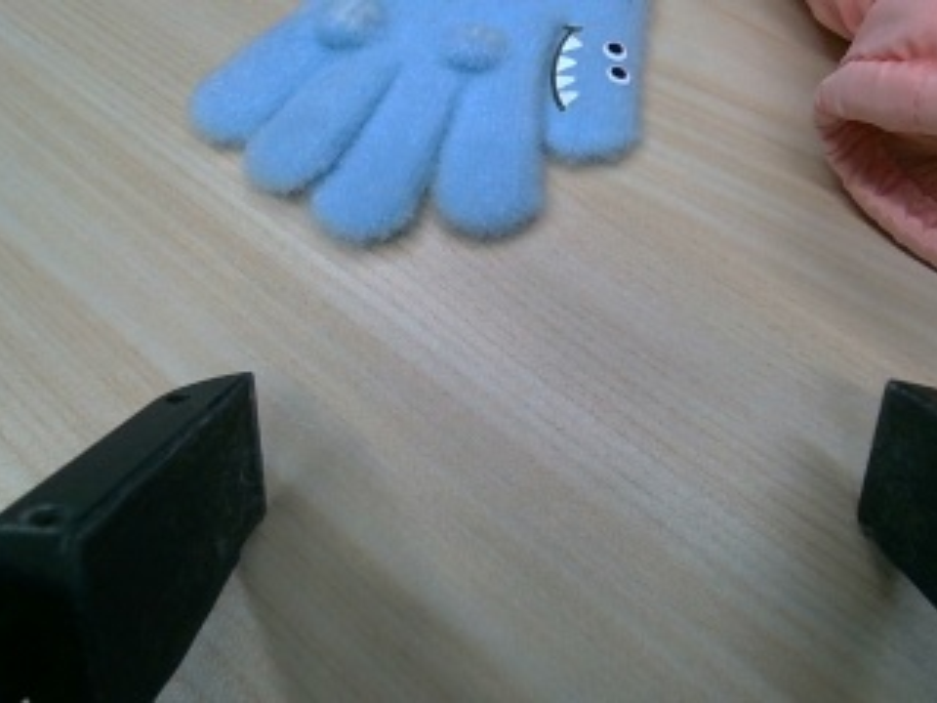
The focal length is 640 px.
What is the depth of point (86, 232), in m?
0.123
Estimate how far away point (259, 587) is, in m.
0.093
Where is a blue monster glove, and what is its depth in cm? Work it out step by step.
Position in the image: (387, 98)
Opposite edges: (194, 121), (636, 121)
Apparent size = 636 - 194 = 442 px
True size ≈ 9.3 cm
Depth = focal length · true size / apparent size = 640 · 9.3 / 442 = 13.5 cm
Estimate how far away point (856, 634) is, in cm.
8.9
